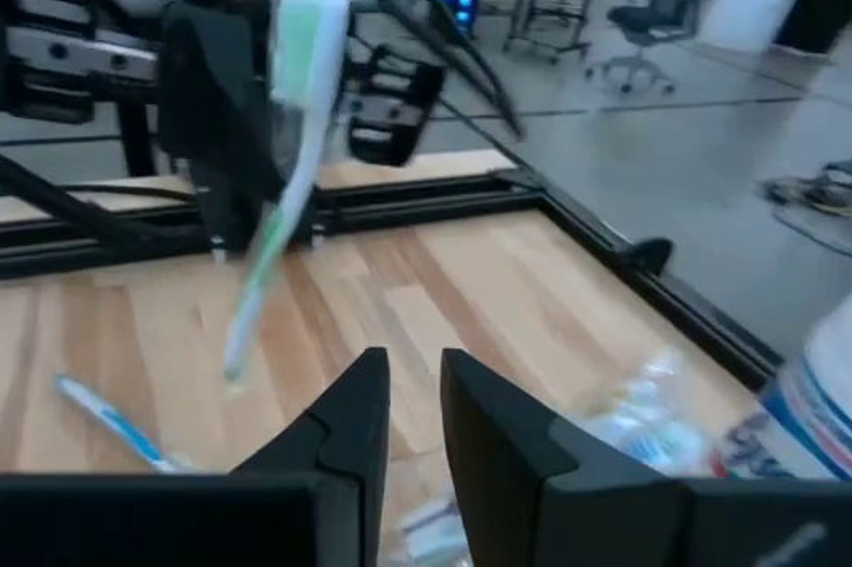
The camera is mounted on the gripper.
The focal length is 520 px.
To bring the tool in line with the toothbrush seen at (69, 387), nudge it left.
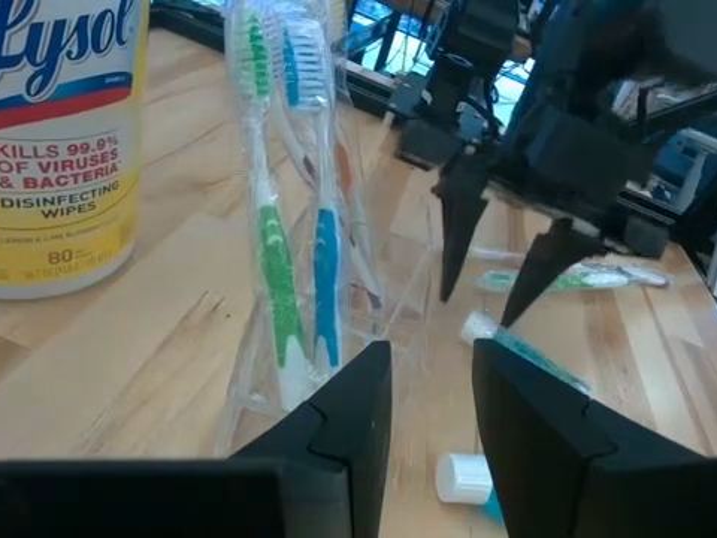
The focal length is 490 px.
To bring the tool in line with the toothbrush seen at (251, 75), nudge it left.
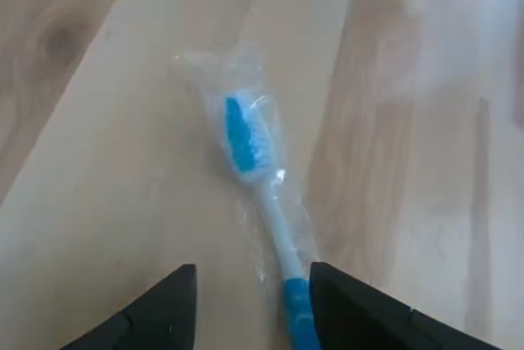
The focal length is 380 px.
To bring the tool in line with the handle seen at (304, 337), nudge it right.
